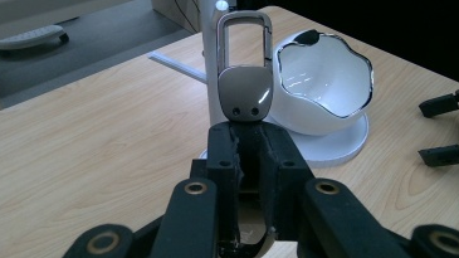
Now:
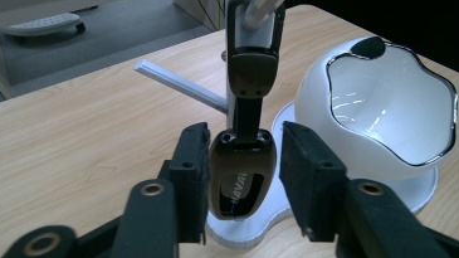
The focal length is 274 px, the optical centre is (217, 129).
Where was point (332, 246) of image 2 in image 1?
hidden
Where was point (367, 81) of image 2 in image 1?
[313, 63]
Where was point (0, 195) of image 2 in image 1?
[37, 170]
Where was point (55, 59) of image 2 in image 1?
[42, 70]
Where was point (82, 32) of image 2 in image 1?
[66, 42]
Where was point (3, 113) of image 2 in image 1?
[25, 111]
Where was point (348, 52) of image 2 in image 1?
[293, 42]
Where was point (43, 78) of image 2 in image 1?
[32, 89]
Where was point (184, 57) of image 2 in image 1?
[171, 56]
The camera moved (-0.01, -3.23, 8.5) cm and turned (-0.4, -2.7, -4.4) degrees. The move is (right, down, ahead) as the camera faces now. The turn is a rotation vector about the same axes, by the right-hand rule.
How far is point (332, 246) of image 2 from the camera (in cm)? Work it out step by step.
Same point in image 1: hidden, so can't triangulate
Estimated depth ≈ 23.2 cm
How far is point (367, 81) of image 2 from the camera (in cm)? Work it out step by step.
Same point in image 1: (313, 63)
Lens distortion: small
With the camera's turn undone = (313, 63) rotated by (0.4, 2.7, 4.4) degrees = (333, 68)
Disparity in x = 333 − 367 = -34 px
Pixels from centre = 333 − 217 = 116 px
Depth = (focal length × move right − pixels from centre × move ahead) / disparity = (274 × (-0.01) − 116 × 8.5) / (-34) = (-2.74 − 986) / (-34) = -988.74 / (-34) = 29.1 cm
